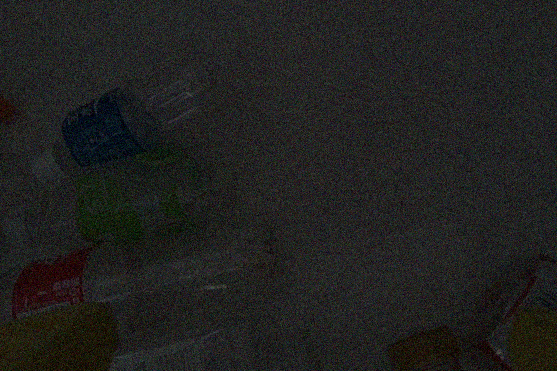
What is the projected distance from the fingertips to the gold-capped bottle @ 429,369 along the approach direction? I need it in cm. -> 8.1 centimetres
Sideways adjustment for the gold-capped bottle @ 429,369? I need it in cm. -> Right: 6.7 centimetres
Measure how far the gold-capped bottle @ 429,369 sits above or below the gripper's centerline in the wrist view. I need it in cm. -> Down: 12.0 centimetres
